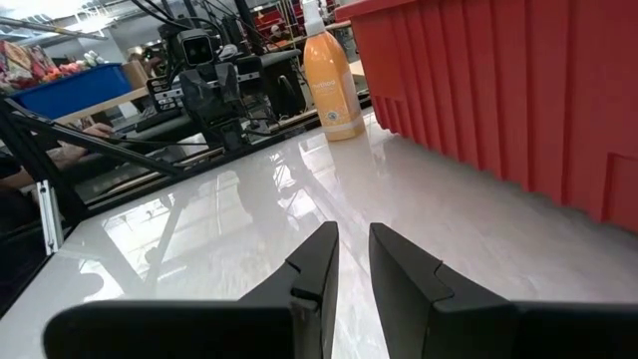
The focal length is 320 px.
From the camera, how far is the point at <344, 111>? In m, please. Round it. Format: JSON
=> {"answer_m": 0.63}
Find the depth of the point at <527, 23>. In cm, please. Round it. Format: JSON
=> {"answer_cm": 25}
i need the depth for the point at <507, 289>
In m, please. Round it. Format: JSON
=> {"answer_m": 0.26}
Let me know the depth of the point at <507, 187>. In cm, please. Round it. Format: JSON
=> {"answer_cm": 37}
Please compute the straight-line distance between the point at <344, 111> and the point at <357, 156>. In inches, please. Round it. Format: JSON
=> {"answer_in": 4}
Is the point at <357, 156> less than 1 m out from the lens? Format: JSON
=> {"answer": true}
